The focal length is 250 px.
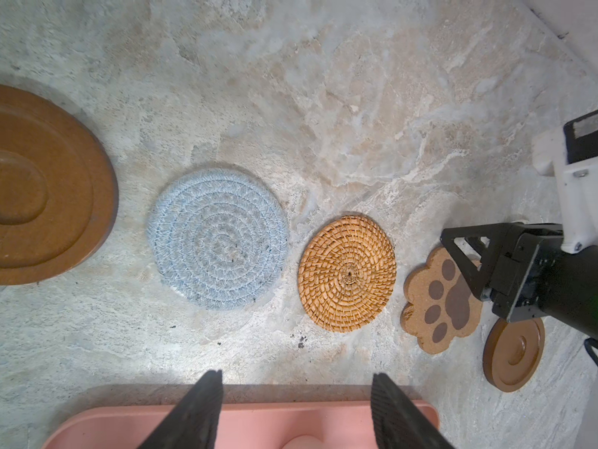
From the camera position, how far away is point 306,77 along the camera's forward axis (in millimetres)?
214

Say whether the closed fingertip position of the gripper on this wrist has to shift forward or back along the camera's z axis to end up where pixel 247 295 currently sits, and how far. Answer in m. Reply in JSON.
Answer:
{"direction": "forward", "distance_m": 0.113}

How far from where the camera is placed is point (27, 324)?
165mm

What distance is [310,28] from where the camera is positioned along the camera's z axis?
21.2cm

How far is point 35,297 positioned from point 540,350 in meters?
0.562

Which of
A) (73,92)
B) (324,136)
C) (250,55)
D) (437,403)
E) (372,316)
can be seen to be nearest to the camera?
(73,92)

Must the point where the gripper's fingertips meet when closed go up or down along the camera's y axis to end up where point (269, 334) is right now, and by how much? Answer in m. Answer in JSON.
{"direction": "down", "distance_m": 0.038}

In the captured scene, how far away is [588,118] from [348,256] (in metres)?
0.196

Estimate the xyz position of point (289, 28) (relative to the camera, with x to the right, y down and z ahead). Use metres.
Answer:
(-0.008, -0.145, 0.206)

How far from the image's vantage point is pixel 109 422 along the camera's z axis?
18.3 cm

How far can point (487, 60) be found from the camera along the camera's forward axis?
0.912 ft

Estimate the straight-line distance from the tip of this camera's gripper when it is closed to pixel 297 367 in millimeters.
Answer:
158

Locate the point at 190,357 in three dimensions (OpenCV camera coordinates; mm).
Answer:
(-88, 102, 201)

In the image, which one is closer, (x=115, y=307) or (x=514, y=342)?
(x=115, y=307)

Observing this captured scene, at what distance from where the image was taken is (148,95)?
0.584ft

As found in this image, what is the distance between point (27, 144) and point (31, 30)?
64 millimetres

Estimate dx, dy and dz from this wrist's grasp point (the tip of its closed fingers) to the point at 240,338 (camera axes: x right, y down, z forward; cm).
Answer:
(-5.1, 3.7, 12.0)

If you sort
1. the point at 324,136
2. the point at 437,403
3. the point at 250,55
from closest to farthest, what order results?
the point at 250,55
the point at 324,136
the point at 437,403

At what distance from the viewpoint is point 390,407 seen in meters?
0.075

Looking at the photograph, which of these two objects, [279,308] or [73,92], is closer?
[73,92]

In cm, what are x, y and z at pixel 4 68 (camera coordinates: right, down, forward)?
(-17.4, -8.7, 15.3)

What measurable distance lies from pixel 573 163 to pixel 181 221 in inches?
11.43

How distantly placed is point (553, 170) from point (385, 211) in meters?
0.130

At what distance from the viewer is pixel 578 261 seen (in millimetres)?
187

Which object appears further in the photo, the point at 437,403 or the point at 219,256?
the point at 437,403

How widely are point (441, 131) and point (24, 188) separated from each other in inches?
13.48

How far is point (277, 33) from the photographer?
0.204m
